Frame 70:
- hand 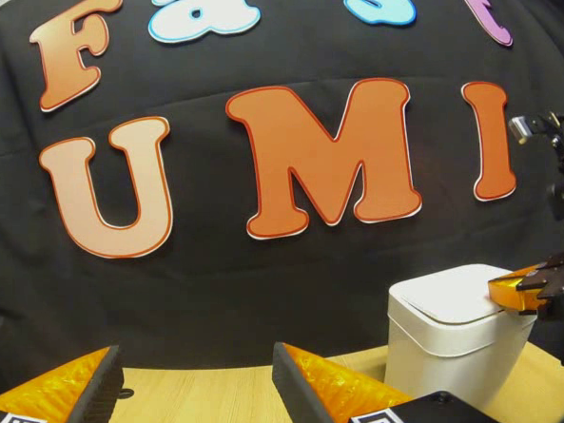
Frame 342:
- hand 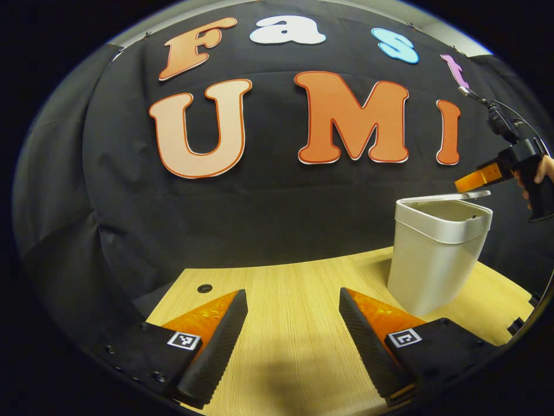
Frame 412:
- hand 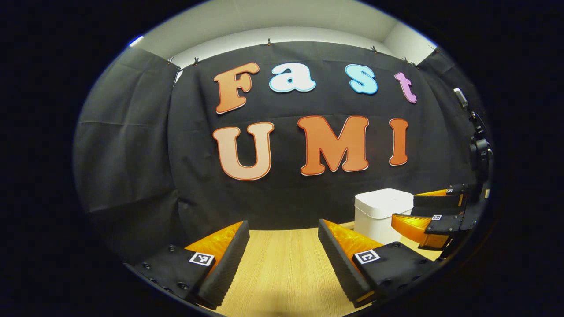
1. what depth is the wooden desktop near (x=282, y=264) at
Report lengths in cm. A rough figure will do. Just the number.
33
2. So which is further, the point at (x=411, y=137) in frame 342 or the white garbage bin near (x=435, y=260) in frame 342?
point at (x=411, y=137) in frame 342
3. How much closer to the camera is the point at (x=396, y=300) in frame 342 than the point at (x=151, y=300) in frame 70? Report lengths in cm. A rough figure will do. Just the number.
16
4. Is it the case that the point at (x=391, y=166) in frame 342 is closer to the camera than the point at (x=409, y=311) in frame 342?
No
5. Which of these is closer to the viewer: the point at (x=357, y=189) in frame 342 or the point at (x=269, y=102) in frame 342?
point at (x=269, y=102) in frame 342
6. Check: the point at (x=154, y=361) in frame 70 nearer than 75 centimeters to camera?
Yes
